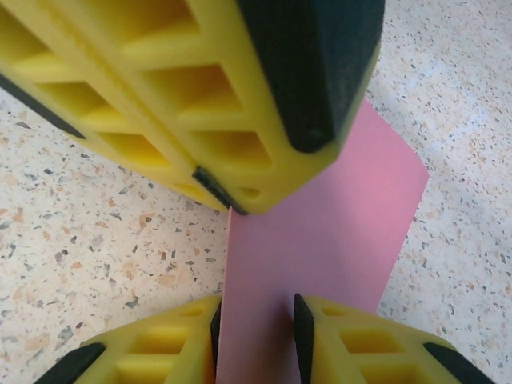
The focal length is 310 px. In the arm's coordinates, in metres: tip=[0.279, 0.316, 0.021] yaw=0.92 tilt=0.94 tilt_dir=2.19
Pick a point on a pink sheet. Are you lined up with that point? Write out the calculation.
Pink sheet: pixel (320, 225)
Spot straight below the gripper: (261, 311)
Gap right in the picture ≈ 0.023 m
Gap up in the picture ≈ 0.030 m
Picture right, in the arm's axes = (cos(yaw), sin(yaw)) = (cos(0.92), sin(0.92)) = (0.606, 0.796)
Picture up, in the arm's axes = (-sin(yaw), cos(yaw)) = (-0.796, 0.606)
Move = gap right × picture right + gap up × picture up = 0.023 × (0.606, 0.796) + 0.030 × (-0.796, 0.606) = (-0.010, 0.036) m
New position = tip + move = (0.279, 0.316) + (-0.010, 0.036) = (0.269, 0.352) m
Distance to move = √((-0.010)² + 0.036²) = 0.037 m
Lined up (within 0.02 m)? 0.037 ≥ 0.02, so no
